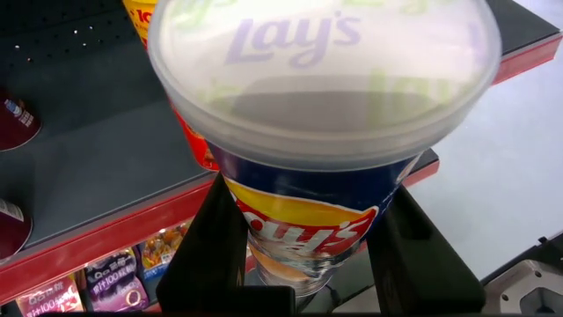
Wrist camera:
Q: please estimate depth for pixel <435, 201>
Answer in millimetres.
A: 1277 millimetres
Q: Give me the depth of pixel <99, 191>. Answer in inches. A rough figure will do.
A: 12 inches
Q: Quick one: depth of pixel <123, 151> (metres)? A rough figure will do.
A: 0.35 metres
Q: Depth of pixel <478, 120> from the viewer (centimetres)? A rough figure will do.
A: 146 centimetres
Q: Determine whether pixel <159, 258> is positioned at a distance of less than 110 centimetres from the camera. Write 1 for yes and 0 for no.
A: 1
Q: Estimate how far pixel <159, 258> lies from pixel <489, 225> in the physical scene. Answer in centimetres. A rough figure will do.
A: 130 centimetres
